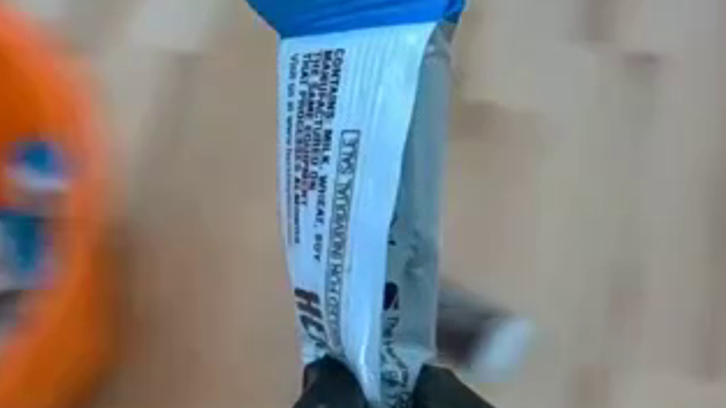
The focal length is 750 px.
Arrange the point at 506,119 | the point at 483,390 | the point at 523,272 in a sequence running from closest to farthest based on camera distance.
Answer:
the point at 483,390 < the point at 523,272 < the point at 506,119

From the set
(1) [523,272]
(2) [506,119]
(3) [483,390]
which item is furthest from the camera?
(2) [506,119]

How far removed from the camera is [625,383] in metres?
0.325

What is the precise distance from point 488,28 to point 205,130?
15.2cm

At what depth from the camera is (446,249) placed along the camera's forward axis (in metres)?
0.348

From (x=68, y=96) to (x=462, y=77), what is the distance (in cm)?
21.2

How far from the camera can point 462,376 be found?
0.323 m

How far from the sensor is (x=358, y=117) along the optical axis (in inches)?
4.10

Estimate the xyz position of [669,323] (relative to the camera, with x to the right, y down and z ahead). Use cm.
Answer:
(13.5, 5.3, 33.5)

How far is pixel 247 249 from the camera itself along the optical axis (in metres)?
0.346

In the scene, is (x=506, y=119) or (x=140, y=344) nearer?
(x=140, y=344)

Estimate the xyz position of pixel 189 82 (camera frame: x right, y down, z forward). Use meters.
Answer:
(-0.088, -0.061, 0.380)

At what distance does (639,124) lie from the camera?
37.3 cm

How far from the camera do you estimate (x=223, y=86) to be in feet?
1.244

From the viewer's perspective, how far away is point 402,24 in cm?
10.2

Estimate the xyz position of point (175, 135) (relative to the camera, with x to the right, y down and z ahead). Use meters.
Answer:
(-0.093, -0.033, 0.369)

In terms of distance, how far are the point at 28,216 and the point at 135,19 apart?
0.140 meters

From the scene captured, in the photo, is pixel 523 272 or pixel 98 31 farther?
pixel 98 31

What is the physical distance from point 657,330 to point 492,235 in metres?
0.083

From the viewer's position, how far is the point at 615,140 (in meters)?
0.370

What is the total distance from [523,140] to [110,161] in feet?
0.656

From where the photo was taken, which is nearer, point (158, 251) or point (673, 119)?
point (158, 251)

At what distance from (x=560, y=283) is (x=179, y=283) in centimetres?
17.3
